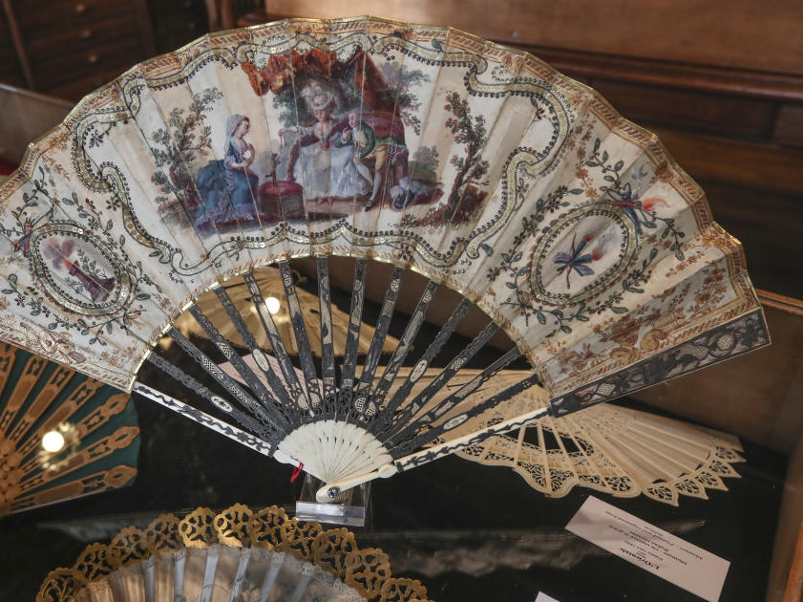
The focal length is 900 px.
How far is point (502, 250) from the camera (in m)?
0.753
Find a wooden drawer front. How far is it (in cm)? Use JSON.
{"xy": [82, 38], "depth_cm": 205.4}
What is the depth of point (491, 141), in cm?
75.1
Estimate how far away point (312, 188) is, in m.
0.801
